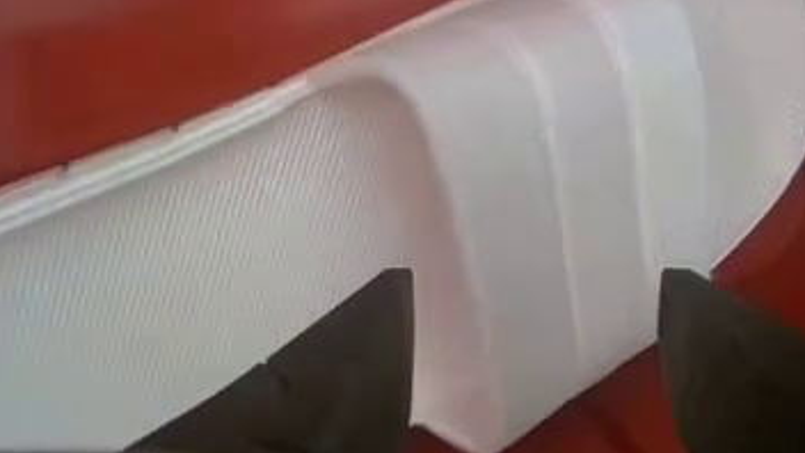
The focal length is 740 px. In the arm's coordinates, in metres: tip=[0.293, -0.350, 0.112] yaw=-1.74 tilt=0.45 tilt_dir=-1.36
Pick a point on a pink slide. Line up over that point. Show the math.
Pink slide: at (385, 236)
Going straight down, the gripper lands at: (386, 225)
Offset right in the image ≈ 0.002 m
Offset up in the image ≈ -0.004 m
Image right, in the arm's axes = (cos(yaw), sin(yaw)) = (cos(-1.74), sin(-1.74)) = (-0.168, -0.986)
Image up, in the arm's axes = (-sin(yaw), cos(yaw)) = (0.986, -0.168)
Move = offset right × image right + offset up × image up = 0.002 × (-0.168, -0.986) + (-0.004) × (0.986, -0.168) = (-0.004, -0.001) m
Goal = tip + move = (0.293, -0.350) + (-0.004, -0.001) = (0.289, -0.351) m
Distance to move = √((-0.004)² + (-0.001)²) = 0.004 m
Lined up already (within 0.02 m)? 0.004 < 0.02, so yes
